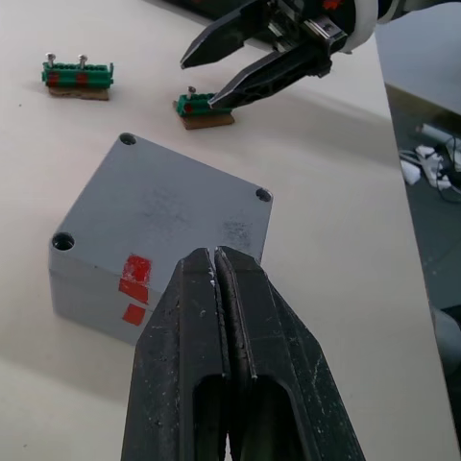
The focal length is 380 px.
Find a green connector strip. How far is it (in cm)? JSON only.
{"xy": [61, 76], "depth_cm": 26.1}
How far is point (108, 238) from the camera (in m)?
0.14
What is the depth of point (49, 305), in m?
0.18
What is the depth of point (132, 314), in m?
0.16
